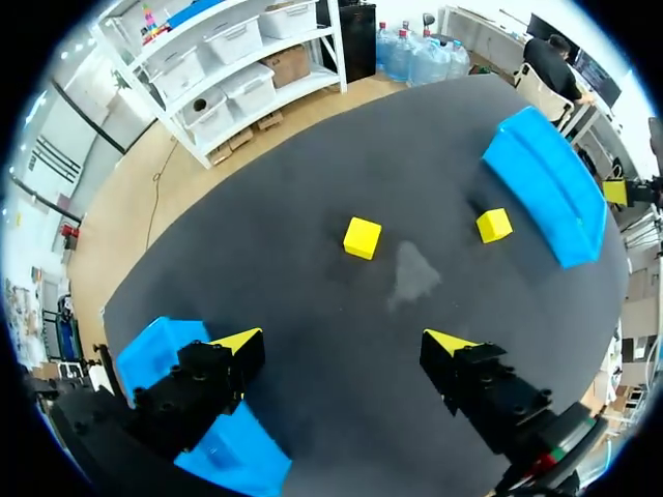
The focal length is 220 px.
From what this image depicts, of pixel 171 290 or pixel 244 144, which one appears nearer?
pixel 171 290

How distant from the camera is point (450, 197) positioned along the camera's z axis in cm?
24.6

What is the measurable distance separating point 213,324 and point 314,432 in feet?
0.579

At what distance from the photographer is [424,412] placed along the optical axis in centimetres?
18.4

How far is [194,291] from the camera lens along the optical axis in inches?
9.42

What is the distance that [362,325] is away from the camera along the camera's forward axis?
0.216 metres

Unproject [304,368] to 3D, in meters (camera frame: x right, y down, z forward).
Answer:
(-0.040, 0.123, 0.208)

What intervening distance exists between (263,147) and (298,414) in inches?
55.42

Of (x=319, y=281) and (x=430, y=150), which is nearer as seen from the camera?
(x=319, y=281)

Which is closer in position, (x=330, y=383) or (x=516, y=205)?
(x=330, y=383)

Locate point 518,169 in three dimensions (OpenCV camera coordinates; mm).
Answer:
(237, -113, 204)

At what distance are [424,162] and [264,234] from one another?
227mm

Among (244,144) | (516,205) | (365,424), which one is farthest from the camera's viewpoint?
(244,144)

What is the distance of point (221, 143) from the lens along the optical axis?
1108 mm

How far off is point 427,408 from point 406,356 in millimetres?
73

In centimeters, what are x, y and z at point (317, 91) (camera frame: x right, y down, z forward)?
(-18.4, -123.2, 132.2)

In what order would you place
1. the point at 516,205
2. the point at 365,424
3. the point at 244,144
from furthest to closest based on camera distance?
the point at 244,144
the point at 516,205
the point at 365,424

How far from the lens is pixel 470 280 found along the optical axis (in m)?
0.218

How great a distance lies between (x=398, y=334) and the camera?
211 mm

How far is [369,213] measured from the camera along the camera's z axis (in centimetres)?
24.7

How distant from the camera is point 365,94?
1288mm

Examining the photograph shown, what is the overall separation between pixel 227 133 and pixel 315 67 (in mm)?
824

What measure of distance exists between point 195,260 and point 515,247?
43.2 cm
